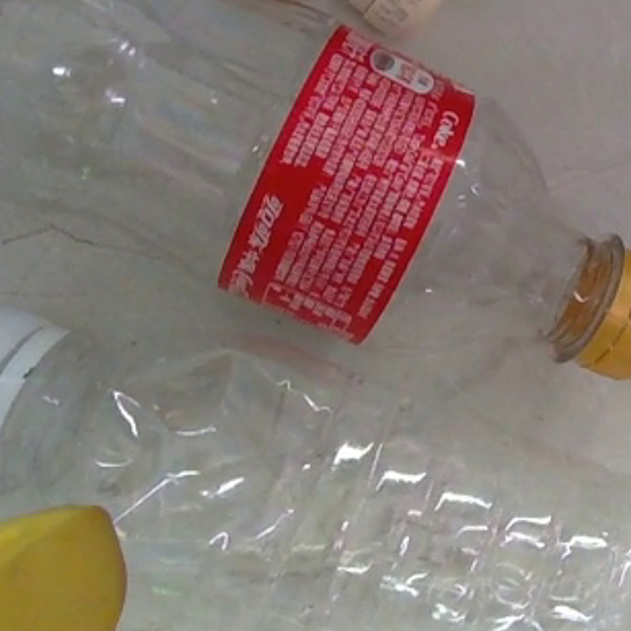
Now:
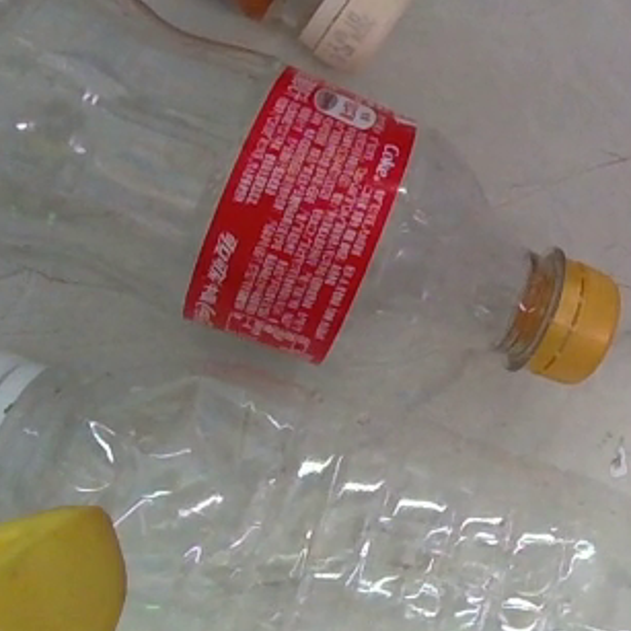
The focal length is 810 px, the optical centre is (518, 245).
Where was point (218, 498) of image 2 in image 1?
[241, 481]
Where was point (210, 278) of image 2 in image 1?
[251, 244]
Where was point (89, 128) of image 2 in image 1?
[129, 77]
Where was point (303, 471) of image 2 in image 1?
[340, 457]
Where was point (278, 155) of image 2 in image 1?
[331, 115]
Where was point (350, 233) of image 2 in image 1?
[404, 203]
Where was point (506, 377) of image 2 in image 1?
[550, 369]
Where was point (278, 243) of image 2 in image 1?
[326, 210]
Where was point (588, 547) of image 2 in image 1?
out of view
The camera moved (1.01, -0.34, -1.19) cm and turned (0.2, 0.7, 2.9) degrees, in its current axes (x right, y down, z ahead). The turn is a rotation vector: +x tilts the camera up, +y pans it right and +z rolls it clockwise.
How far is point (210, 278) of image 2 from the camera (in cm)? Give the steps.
Match in image 1: (251, 244)
Lens distortion: small
With the camera's turn undone = (251, 244) rotated by (-0.2, -0.7, -2.9) degrees = (240, 261)
Disparity in x = 240 − 210 = 30 px
Pixels from centre = 240 − 518 = -278 px
Depth = (focal length × move right − pixels from centre × move ahead) ÷ disparity = (810 × 1.01 − (-278) × (-1.19)) ÷ 30 = (818.1 − 330.82) ÷ 30 = 487.28 ÷ 30 = 16.2 cm
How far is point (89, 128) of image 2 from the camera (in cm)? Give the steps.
Match in image 1: (129, 77)
Lens distortion: small
With the camera's turn undone = (129, 77) rotated by (-0.2, -0.7, -2.9) degrees = (109, 99)
Disparity in y = 99 − 128 = -29 px
Pixels from centre = 99 − 245 = -146 px
Depth = (focal length × move down − pixels from centre × move ahead) ÷ disparity = (810 × (-0.34) − (-146) × (-1.19)) ÷ (-29) = (-275.4 − 173.74) ÷ (-29) = -449.14 ÷ (-29) = 15.5 cm
